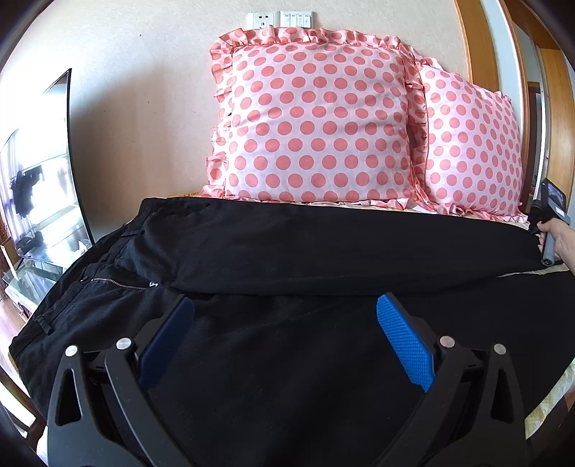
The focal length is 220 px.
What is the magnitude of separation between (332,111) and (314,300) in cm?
35.9

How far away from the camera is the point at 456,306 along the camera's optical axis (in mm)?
165

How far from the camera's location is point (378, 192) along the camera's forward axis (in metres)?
0.408

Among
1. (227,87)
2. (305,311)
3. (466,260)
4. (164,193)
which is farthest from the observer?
(164,193)

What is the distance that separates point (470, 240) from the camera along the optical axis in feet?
0.768

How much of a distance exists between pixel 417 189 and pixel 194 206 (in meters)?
0.460

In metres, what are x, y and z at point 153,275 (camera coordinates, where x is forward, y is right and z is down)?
(0.206, -0.146, 0.044)

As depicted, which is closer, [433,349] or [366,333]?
[433,349]

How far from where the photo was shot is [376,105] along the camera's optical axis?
0.374 m

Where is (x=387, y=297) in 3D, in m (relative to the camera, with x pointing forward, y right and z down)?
(0.100, 0.050, 0.032)

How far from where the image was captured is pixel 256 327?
0.537ft

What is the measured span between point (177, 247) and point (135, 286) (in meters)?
0.078

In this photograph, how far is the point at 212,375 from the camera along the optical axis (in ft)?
0.403

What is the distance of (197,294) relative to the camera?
0.190 metres

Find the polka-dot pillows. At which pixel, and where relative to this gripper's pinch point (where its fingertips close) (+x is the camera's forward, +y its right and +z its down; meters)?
(313, 118), offset (0.251, 0.050, -0.259)

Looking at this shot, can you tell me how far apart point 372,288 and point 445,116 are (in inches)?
18.28

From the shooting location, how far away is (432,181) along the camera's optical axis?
425 millimetres

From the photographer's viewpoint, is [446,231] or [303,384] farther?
[446,231]
